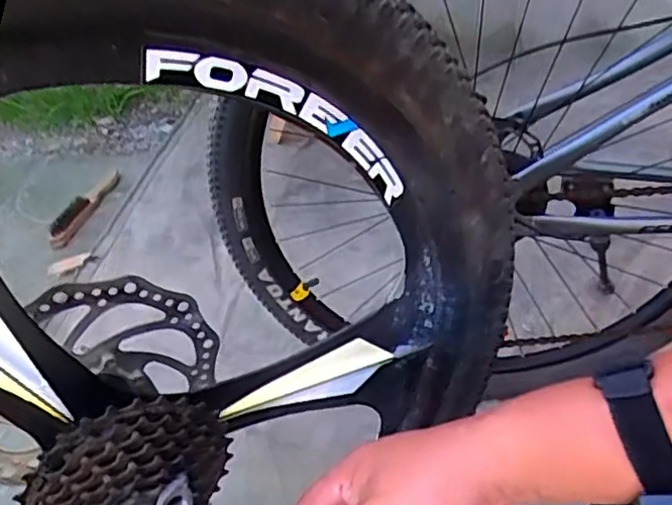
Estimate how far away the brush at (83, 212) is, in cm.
138.0
